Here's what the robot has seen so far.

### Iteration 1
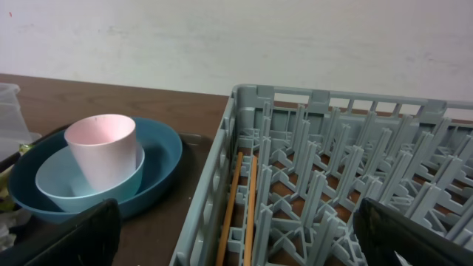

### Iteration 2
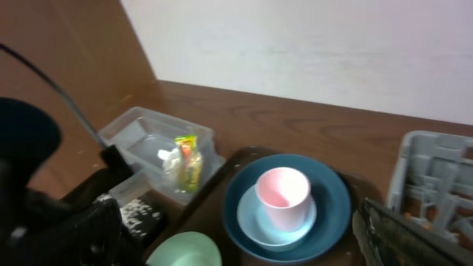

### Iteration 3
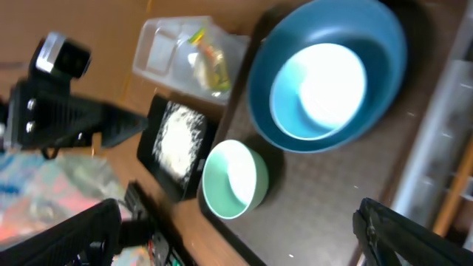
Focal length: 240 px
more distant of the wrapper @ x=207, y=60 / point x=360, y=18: the wrapper @ x=207, y=60
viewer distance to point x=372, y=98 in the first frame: 39.2 cm
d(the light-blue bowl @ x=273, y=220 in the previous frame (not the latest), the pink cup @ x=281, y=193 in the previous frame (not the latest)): 4.4 cm
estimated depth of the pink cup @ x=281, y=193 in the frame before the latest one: 38.2 cm
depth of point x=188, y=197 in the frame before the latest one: 48.8 cm
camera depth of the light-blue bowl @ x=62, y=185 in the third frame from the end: 29.0 cm
